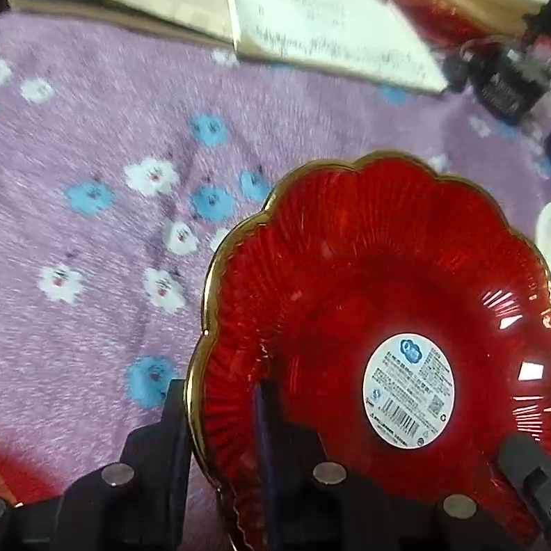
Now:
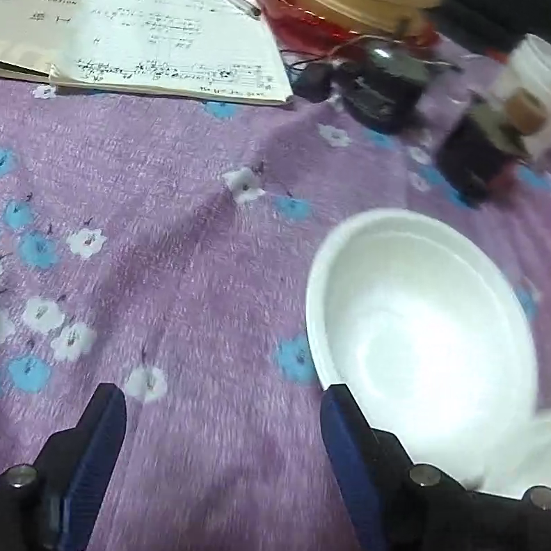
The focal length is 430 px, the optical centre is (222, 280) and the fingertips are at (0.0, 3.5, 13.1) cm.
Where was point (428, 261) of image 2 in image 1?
out of view
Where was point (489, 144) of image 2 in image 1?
out of view
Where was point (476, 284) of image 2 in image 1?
out of view
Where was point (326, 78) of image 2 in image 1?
[465, 72]
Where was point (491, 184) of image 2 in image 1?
out of view
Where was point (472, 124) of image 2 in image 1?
out of view
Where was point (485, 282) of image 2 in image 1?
out of view
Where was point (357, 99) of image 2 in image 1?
[491, 94]
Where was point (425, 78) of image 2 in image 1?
[545, 83]
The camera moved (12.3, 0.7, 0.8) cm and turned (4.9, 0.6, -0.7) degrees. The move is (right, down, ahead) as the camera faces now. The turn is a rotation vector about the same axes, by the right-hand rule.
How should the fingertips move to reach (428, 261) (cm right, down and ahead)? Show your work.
In image 1: out of view, so can't triangulate
Depth by eye ~ 20.5 cm
Right of the camera ~ 10.7 cm
Down from the camera ~ -1.0 cm
Offset = (right, down, depth) - fingertips = (10.7, -1.0, 20.5) - (0.0, 3.5, 13.1) = (10.7, -4.5, 7.4) cm
Would the fingertips close on that exact spot? no
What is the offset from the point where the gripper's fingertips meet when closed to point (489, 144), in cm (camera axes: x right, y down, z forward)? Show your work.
In image 1: out of view, so can't triangulate
Depth by eye ~ 24.3 cm
Right of the camera ~ 18.3 cm
Down from the camera ~ -9.3 cm
Offset = (right, down, depth) - fingertips = (18.3, -9.3, 24.3) - (0.0, 3.5, 13.1) = (18.3, -12.8, 11.2) cm
Would the fingertips close on that exact spot? no
